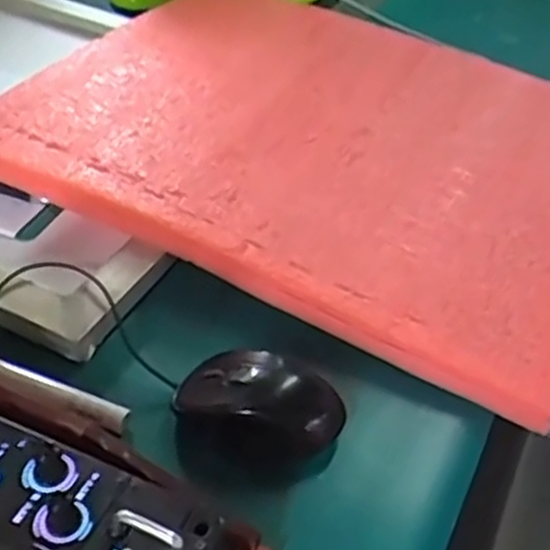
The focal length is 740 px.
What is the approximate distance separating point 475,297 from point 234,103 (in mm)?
273

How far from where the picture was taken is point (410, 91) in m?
0.703

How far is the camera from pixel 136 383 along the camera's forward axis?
1.514ft

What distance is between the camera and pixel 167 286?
533 millimetres

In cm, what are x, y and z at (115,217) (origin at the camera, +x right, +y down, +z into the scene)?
(-11.5, -4.1, 54.0)

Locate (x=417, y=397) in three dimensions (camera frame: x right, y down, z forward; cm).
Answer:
(9.5, 8.2, 48.9)

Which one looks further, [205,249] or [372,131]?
[372,131]

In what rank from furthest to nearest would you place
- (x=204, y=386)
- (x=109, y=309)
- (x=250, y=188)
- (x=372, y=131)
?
(x=372, y=131) → (x=250, y=188) → (x=109, y=309) → (x=204, y=386)

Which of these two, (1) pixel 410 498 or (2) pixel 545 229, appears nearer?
(1) pixel 410 498

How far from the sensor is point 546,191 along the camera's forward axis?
628mm

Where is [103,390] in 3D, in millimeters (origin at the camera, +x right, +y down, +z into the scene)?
(-107, 73, 464)

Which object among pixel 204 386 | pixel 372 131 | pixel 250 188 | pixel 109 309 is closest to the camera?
pixel 204 386

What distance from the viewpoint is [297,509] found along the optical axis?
0.413m

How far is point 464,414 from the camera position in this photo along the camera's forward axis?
1.583 ft

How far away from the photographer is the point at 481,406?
478mm

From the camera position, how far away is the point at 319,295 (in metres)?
0.493

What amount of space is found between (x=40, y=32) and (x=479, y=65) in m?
0.485

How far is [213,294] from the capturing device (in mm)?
521

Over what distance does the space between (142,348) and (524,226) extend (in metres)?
0.319

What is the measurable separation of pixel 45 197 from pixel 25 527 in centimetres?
30.2

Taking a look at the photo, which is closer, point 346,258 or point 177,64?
point 346,258

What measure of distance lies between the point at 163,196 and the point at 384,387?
21.0 centimetres

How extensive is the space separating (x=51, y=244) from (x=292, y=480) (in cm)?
25.5
